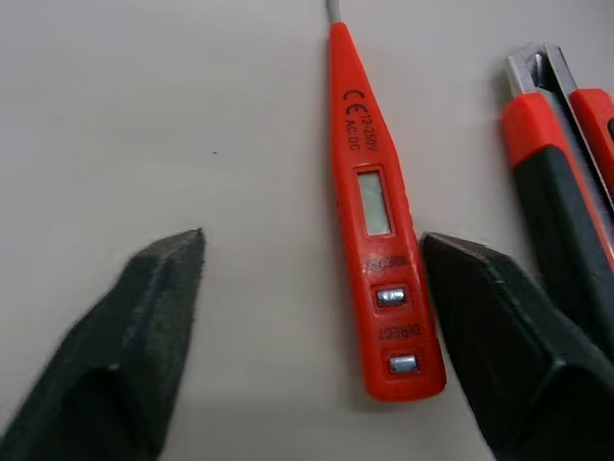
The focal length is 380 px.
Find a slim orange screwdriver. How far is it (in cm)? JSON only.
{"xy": [399, 345], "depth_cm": 8.3}
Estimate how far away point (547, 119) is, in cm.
10.4
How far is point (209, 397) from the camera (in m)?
0.09
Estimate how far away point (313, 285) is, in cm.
9.1
